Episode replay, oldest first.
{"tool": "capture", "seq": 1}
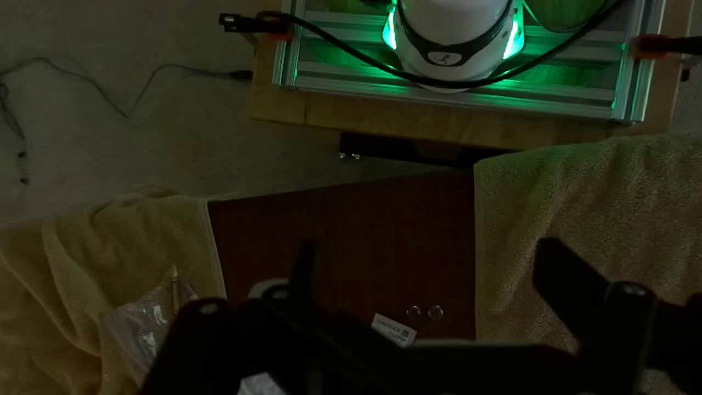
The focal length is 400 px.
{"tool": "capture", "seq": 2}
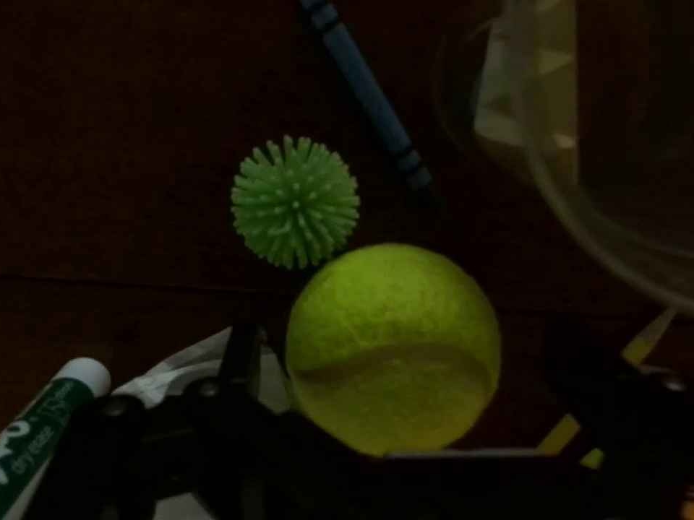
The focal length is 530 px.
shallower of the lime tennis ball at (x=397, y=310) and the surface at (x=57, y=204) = the lime tennis ball at (x=397, y=310)
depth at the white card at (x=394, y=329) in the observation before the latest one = 58.6 centimetres
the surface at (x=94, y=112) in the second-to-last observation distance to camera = 160.8 centimetres
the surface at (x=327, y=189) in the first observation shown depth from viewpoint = 60.4 centimetres
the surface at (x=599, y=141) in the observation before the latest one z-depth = 54.5 centimetres
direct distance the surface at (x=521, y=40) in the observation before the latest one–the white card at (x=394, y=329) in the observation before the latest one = 44.0 centimetres
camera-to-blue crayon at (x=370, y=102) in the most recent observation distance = 17.2 centimetres
